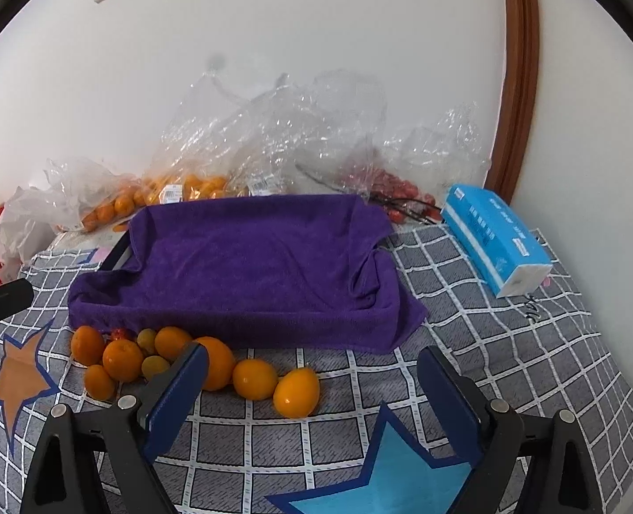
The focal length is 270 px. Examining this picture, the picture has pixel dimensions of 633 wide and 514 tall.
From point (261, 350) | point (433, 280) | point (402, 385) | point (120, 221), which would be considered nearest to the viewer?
point (402, 385)

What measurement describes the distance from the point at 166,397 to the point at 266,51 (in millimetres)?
490

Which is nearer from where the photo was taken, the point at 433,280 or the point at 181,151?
the point at 433,280

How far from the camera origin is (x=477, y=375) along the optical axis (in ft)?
0.61

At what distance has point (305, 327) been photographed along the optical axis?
0.684 feet

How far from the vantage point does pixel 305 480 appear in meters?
0.14

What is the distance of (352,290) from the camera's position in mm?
264

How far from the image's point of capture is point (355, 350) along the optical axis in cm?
21.6

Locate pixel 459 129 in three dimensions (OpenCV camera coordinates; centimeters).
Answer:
(23.3, -21.3, 36.7)

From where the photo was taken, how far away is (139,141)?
42.3 centimetres

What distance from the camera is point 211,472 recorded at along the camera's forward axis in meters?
0.13

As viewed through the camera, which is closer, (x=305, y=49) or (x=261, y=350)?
(x=261, y=350)

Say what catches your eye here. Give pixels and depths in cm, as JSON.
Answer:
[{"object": "egg-shaped orange fruit", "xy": [296, 393], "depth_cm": 16.9}, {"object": "blue tissue pack", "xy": [497, 241], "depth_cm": 24.9}]

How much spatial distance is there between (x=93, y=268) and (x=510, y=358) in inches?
20.66

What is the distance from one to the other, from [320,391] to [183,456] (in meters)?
0.12

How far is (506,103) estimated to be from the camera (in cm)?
39.3

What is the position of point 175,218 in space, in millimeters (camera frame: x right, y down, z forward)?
(-204, -58, 356)

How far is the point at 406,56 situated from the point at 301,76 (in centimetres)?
19.3
